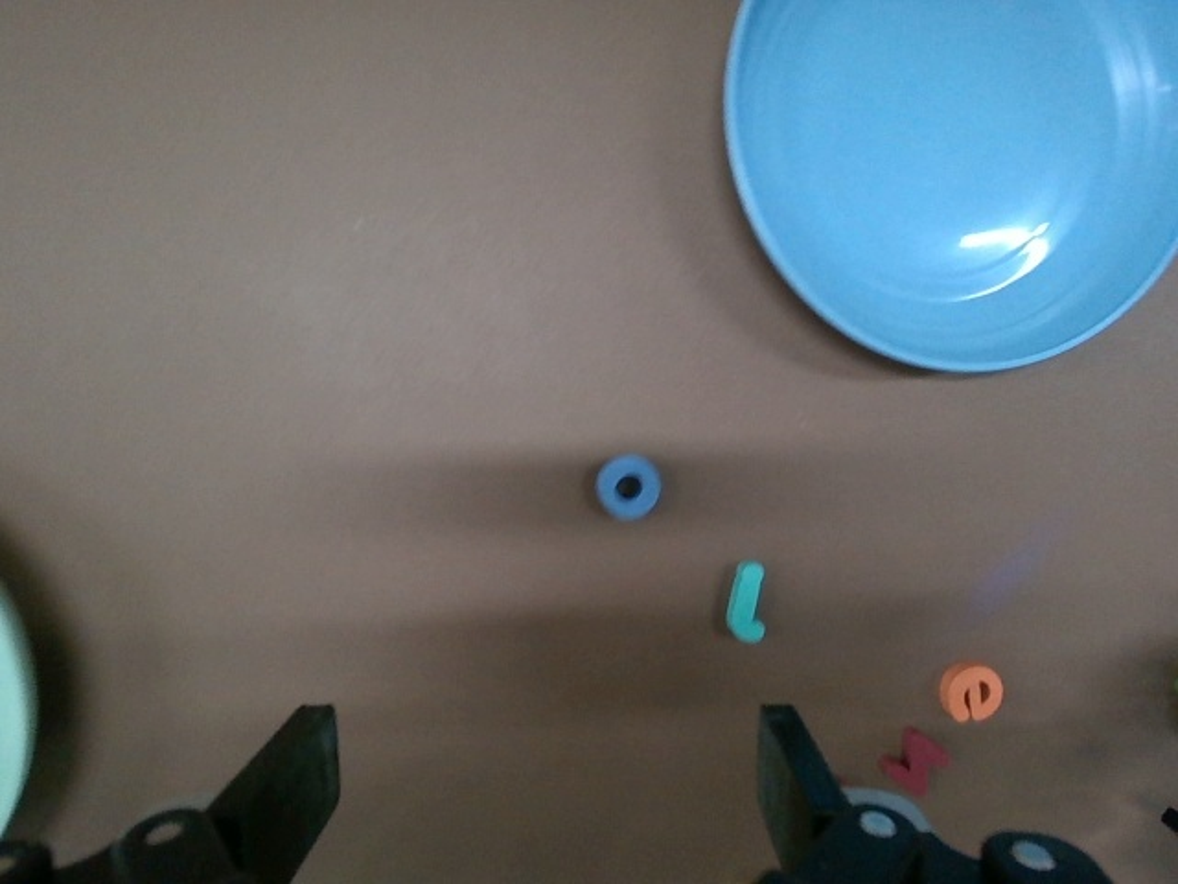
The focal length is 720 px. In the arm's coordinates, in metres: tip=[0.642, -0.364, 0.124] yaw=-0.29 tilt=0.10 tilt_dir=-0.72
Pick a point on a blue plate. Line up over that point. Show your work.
Blue plate: at (956, 166)
Going straight down, the gripper lands at: (541, 560)
Offset right in the image ~ 0.175 m
Offset up in the image ~ 0.158 m
Image right, in the arm's axes = (cos(yaw), sin(yaw)) = (cos(-0.29), sin(-0.29)) = (0.958, -0.286)
Image up, in the arm's axes = (-sin(yaw), cos(yaw)) = (0.286, 0.958)
Move = offset right * image right + offset up * image up = 0.175 * (0.958, -0.286) + 0.158 * (0.286, 0.958) = (0.213, 0.101) m
Goal = tip + move = (0.642, -0.364) + (0.213, 0.101) = (0.855, -0.263) m
Length of the move = sqrt(0.213**2 + 0.101**2) = 0.236 m
Lined up before the move (within 0.02 m)? 0.236 >= 0.02, so no
